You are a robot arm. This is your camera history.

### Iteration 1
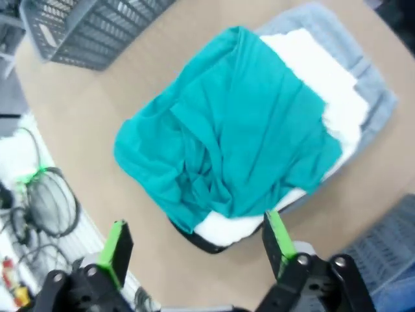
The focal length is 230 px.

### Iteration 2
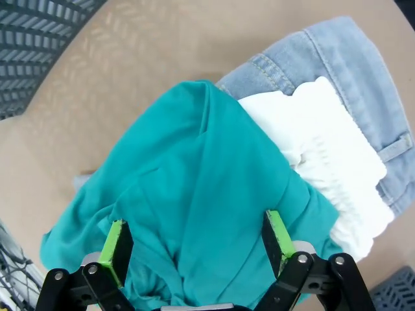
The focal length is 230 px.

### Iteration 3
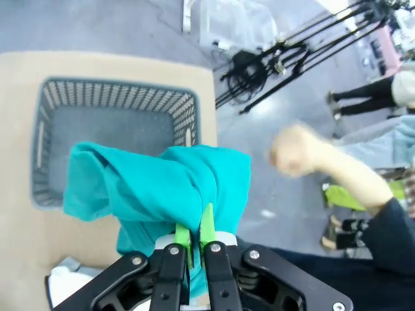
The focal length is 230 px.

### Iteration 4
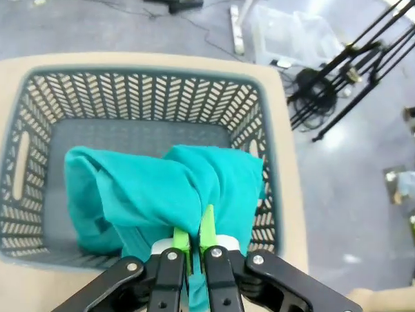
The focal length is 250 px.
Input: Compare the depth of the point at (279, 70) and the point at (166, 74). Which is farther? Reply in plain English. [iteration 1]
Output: The more distant is the point at (166, 74).

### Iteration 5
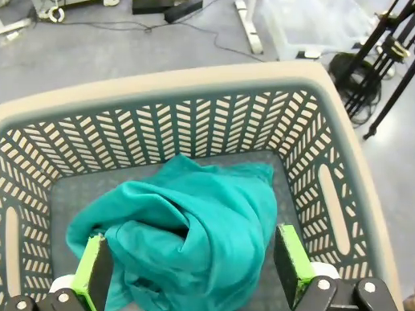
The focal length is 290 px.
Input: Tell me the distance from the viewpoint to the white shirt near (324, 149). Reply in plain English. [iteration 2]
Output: The white shirt near (324, 149) sits about 138 mm away.
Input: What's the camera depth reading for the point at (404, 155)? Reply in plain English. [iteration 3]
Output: Looks like 1158 mm.
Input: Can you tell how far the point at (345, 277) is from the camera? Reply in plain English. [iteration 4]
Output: That's 1303 mm.
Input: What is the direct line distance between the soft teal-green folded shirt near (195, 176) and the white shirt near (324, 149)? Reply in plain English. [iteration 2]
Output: Looks like 83 mm.
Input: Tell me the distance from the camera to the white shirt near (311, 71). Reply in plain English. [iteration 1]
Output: Roughly 233 mm from the viewpoint.
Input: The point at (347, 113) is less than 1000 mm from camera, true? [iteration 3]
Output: nope
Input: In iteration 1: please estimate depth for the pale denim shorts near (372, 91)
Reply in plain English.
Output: 225 mm, roughly.
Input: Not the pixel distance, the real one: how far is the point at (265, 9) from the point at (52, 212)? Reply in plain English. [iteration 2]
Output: Around 325 mm, point to point.
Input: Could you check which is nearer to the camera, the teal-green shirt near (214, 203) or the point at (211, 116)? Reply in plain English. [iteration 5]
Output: The teal-green shirt near (214, 203) is the nearer one.
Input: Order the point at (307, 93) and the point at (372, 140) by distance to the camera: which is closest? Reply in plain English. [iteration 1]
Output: The point at (307, 93) is closer to the camera.
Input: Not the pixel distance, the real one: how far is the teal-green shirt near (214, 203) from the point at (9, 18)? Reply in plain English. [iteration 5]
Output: Approximately 2464 mm.
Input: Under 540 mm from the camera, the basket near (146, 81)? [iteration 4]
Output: yep
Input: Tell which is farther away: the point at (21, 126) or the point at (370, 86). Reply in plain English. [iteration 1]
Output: My answer is the point at (21, 126).
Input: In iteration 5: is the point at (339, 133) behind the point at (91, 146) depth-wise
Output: nope
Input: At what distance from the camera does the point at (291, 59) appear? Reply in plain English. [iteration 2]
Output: Maybe 142 mm.
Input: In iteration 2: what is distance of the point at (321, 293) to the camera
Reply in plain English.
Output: Depth: 88 mm.
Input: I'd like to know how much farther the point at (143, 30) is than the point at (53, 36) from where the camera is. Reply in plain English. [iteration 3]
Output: Estimated 309 mm.
